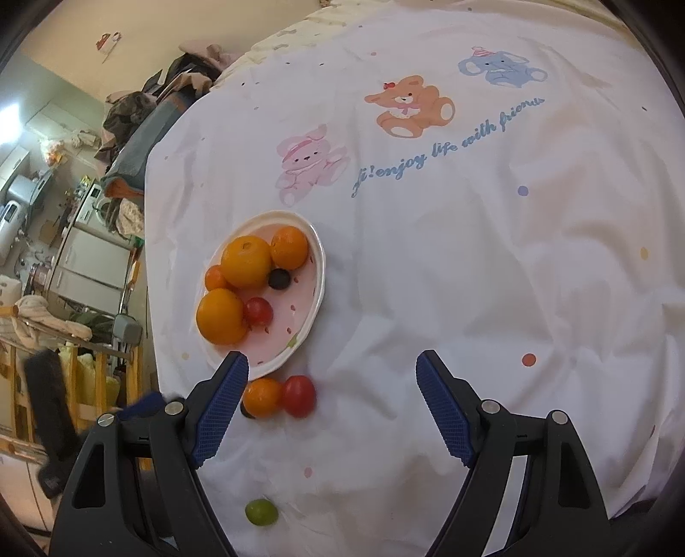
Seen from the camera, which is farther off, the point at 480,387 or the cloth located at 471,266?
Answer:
the cloth located at 471,266
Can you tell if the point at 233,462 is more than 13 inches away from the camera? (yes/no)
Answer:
no
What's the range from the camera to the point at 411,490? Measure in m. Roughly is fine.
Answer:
~0.13 metres
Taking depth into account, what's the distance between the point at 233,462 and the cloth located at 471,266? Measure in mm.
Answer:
~302 millimetres
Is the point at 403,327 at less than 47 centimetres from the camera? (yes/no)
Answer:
yes
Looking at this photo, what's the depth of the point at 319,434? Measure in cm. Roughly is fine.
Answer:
~20 centimetres
